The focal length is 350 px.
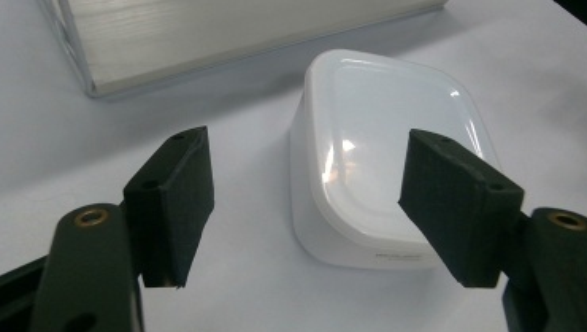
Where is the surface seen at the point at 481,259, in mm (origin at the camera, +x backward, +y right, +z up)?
(-81, 44, -22)

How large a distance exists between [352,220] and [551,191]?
0.244 metres

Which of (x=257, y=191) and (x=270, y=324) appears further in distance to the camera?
(x=257, y=191)

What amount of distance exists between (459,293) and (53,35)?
0.327 meters

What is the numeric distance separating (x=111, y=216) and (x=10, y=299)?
22 mm

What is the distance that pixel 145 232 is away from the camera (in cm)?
7.6

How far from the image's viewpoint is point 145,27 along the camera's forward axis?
0.246 meters

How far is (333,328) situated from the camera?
0.625ft

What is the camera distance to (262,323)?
18.1 centimetres

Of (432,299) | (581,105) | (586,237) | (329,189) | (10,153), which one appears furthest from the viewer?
(581,105)

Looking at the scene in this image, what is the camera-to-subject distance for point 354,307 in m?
0.200

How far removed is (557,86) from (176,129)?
0.424 m

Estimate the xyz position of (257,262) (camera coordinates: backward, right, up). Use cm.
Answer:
(-19.7, -2.0, -5.5)

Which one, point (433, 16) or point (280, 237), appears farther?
point (433, 16)

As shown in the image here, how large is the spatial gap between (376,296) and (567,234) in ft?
0.506

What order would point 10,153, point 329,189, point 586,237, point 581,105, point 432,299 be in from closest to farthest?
point 586,237 < point 329,189 < point 10,153 < point 432,299 < point 581,105

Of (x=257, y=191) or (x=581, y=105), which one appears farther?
(x=581, y=105)

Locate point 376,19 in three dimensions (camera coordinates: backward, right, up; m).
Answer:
(-0.347, 0.084, 0.147)

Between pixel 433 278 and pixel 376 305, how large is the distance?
0.047 metres

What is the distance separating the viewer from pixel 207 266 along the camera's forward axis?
18.8 cm

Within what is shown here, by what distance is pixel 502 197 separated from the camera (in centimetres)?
7.6

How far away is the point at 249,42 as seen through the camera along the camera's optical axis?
0.883 ft

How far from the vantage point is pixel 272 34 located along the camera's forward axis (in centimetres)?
28.1
